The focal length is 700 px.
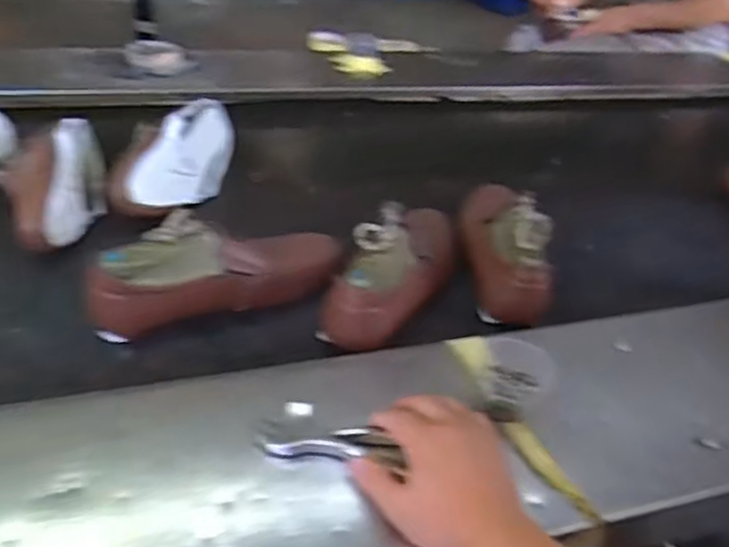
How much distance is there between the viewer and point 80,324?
71.0 cm

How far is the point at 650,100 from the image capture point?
59.98 inches

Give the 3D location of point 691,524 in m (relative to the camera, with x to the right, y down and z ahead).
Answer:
(0.583, 0.448, 1.240)

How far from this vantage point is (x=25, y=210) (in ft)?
2.54

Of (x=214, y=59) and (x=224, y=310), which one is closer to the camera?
(x=224, y=310)

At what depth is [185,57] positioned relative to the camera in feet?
4.07

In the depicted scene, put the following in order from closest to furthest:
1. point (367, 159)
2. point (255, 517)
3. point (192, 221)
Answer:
point (255, 517), point (192, 221), point (367, 159)

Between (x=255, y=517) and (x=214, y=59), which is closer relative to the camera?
(x=255, y=517)

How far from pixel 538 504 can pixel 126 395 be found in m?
0.34

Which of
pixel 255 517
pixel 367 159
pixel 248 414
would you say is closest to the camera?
pixel 255 517

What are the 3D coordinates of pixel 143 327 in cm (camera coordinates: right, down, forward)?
(-21.9, 5.4, 70.4)

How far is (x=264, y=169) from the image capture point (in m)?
1.06

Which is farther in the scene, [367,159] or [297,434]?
[367,159]

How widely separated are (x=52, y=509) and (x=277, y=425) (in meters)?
0.17

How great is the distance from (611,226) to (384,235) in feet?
1.70

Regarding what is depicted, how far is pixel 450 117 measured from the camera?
49.66 inches

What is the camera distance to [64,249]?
80.4 cm

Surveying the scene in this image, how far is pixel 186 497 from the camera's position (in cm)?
51.8

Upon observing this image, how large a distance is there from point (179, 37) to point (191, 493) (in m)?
1.20

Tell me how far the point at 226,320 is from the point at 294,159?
16.67 inches

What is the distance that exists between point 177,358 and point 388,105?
29.94 inches

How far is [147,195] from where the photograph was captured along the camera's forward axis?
33.57 inches

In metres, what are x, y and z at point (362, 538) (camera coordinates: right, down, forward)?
(-0.001, 0.186, 0.493)
